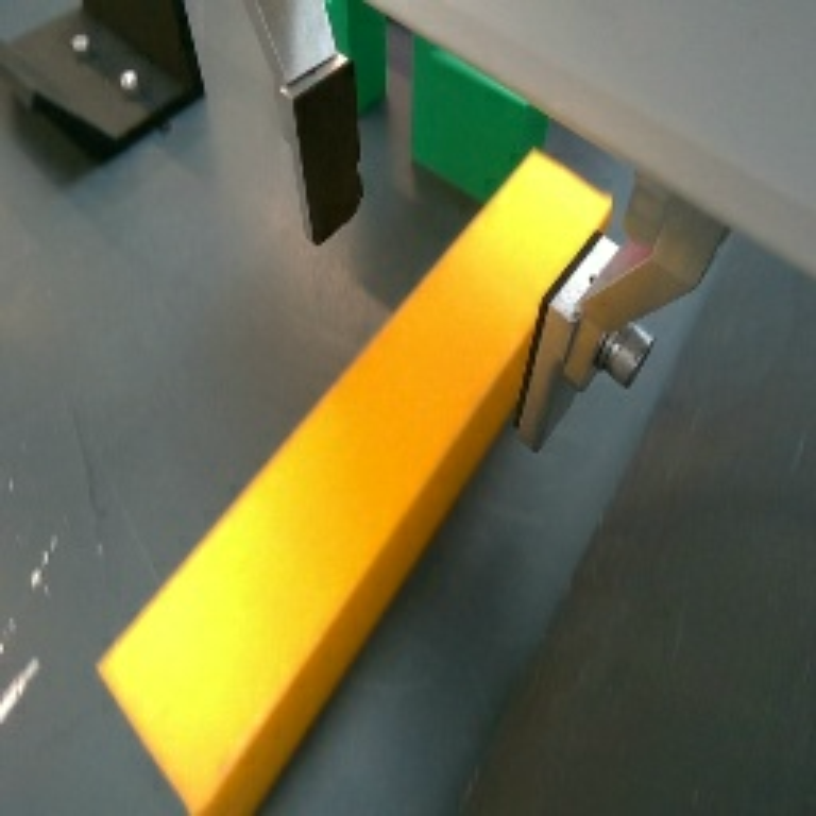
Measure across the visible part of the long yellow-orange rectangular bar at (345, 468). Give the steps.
Real size ≈ 5.0 cm
Edge pixels: (294, 434), (435, 528)
Size in pixels = √((435 − 294)² + (528 − 434)²) = 169 px
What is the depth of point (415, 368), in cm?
15.5
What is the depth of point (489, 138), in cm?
22.6
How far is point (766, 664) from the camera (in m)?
0.102
